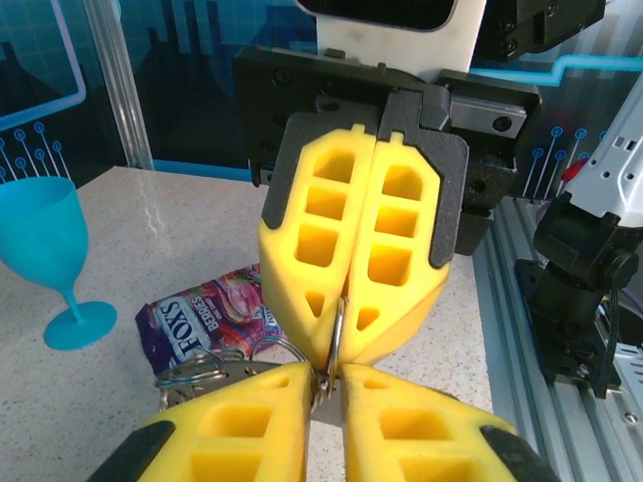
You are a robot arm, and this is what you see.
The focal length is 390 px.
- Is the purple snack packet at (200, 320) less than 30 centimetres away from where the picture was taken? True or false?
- False
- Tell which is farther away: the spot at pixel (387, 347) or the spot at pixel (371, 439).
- The spot at pixel (387, 347)
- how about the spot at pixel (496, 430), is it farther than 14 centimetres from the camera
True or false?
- False
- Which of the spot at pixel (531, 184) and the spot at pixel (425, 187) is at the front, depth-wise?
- The spot at pixel (425, 187)
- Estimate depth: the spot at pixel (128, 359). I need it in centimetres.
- 40.5 centimetres
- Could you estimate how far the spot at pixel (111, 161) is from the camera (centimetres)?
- 79.4 centimetres
